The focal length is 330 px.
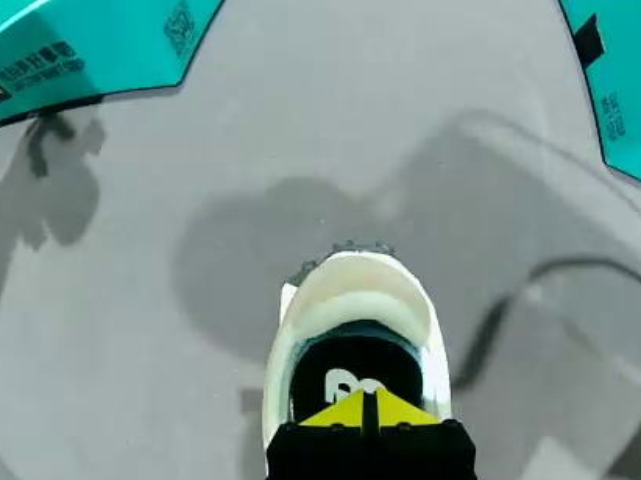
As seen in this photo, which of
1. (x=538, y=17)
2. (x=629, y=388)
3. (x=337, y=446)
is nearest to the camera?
(x=337, y=446)

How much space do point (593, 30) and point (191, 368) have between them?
19.83 inches

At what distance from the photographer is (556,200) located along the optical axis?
221 mm

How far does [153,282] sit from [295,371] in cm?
14.9

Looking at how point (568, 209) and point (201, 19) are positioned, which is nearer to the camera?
point (568, 209)

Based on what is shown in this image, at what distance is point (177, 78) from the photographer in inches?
9.66

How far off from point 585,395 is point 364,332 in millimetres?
243

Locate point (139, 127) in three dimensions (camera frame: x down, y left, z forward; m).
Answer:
(-0.100, 0.160, 0.247)

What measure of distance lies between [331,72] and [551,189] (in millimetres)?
205

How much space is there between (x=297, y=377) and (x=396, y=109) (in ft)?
0.671

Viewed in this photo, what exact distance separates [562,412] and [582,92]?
0.319m

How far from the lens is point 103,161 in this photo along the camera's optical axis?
243mm

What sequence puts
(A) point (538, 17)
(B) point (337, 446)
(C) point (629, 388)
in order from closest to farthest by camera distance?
(B) point (337, 446), (C) point (629, 388), (A) point (538, 17)

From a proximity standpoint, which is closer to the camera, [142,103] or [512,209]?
[512,209]

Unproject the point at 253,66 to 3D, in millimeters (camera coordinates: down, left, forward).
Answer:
(-148, 61, 252)

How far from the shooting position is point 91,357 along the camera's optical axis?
213mm

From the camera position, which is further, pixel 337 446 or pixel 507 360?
pixel 507 360

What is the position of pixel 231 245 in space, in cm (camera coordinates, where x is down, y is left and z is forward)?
(0.3, 6.2, 22.4)

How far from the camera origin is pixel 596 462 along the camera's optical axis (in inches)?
6.85

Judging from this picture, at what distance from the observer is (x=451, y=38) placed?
253 mm

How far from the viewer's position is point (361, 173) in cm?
22.9

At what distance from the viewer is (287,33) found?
258 millimetres

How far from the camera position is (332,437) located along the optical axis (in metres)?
0.072
